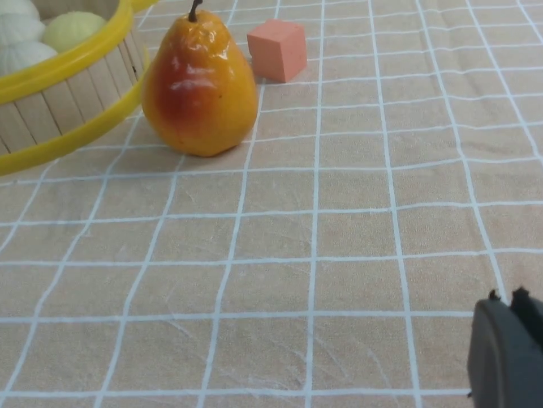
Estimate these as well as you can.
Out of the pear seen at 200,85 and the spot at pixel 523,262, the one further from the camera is the pear seen at 200,85.
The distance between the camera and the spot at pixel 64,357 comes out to 27 centimetres.
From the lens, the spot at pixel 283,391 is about 23 centimetres away.
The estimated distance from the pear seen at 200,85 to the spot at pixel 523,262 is 22 centimetres.
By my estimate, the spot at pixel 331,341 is 25 centimetres from the camera.
